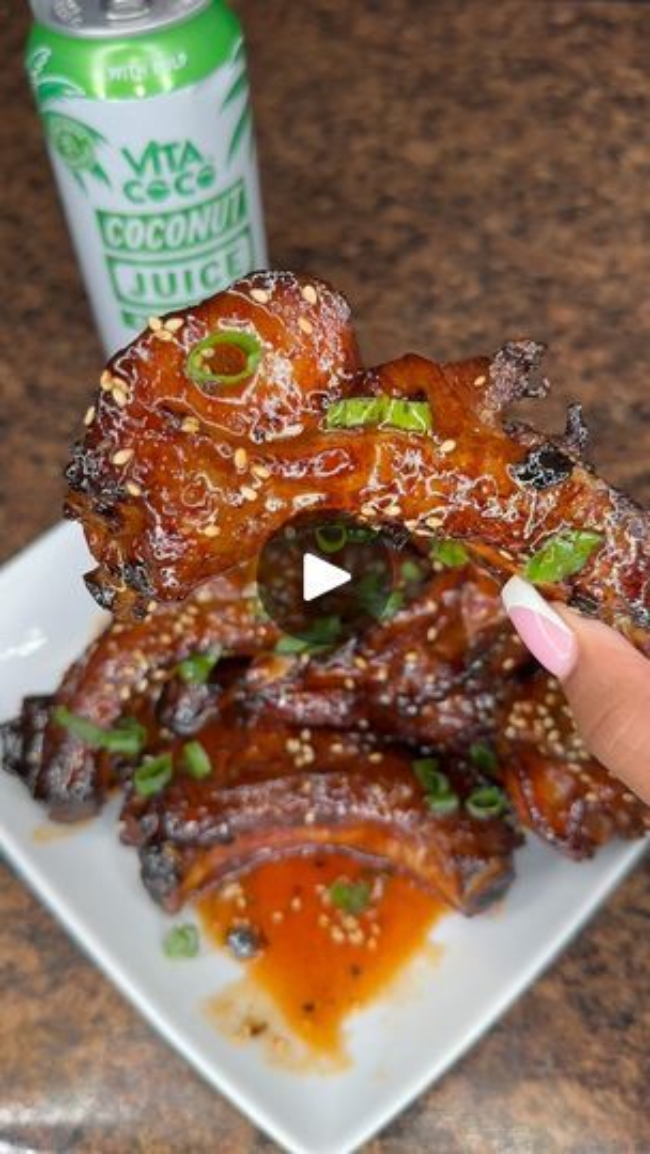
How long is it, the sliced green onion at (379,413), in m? Somewhere around 0.023 m.
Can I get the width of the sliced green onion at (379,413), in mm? I'd say 7 mm.
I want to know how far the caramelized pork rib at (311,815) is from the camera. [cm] 52.5 cm, roughly.
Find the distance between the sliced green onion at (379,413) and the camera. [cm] About 44.2 cm from the camera.
